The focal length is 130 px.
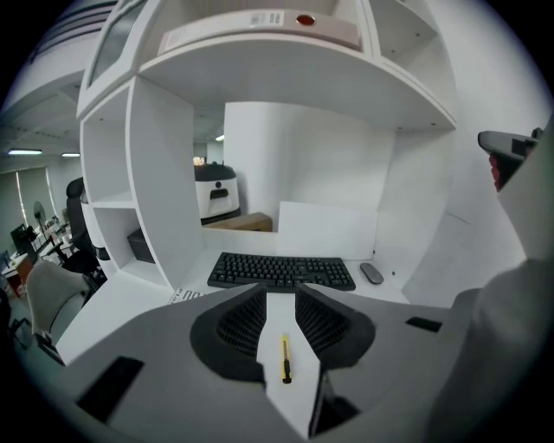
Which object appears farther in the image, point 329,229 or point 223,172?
point 223,172

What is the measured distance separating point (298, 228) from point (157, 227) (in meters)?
0.406

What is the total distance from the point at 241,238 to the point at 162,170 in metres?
0.327

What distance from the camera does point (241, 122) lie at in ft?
3.361

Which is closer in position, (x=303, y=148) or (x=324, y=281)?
(x=324, y=281)

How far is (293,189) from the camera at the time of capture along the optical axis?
0.840 m

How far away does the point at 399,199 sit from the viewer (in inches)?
14.01

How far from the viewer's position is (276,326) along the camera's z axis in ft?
0.800

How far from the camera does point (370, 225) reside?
0.459 m

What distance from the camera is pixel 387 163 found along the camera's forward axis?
39.6cm

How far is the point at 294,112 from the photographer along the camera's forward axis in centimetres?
65.2

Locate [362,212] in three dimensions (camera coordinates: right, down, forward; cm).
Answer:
(32.5, -2.8, 45.6)

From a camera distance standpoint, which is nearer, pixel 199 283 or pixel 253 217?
pixel 199 283

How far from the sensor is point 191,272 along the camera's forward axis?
35.7cm

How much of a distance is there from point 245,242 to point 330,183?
512mm

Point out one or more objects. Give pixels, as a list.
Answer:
- knife (285, 358)

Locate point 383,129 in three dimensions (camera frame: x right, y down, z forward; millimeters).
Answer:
(424, -364, 377)

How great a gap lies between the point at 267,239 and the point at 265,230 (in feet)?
1.958
